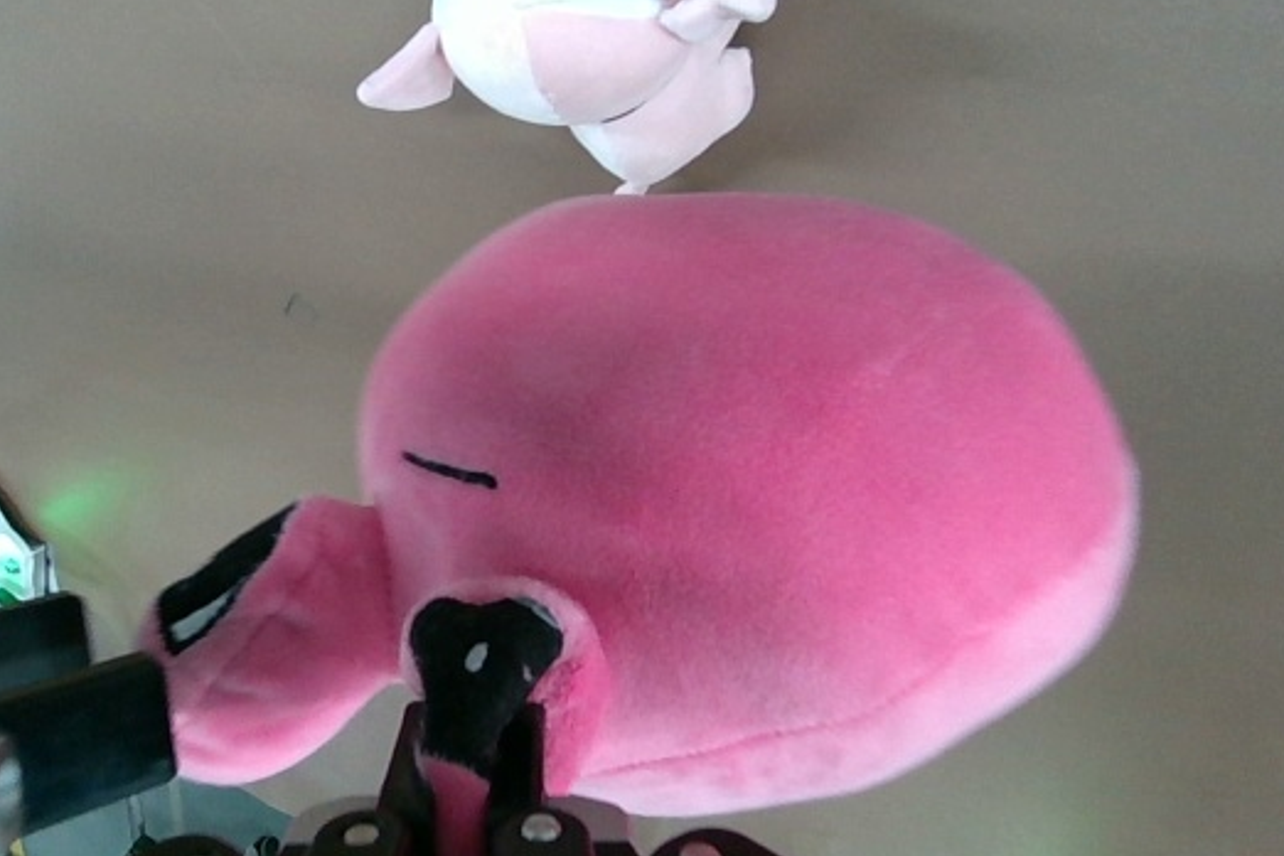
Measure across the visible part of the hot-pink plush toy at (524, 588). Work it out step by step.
True size ≈ 21.0 cm
Edge pixels: (181, 759), (1062, 321)
Size in pixels = √((1062 − 181)² + (759 − 321)²) = 984 px
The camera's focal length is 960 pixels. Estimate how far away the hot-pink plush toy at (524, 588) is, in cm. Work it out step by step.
Distance = focal length × true size ÷ size in pixels = 960 × 21.0 ÷ 984 = 20.5 cm
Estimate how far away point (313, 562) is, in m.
0.197
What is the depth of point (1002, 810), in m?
0.579
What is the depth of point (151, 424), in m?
0.773
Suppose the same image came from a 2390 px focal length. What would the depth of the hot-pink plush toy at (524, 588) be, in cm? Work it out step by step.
Distance = focal length × true size ÷ size in pixels = 2390 × 21.0 ÷ 984 = 51.0 cm
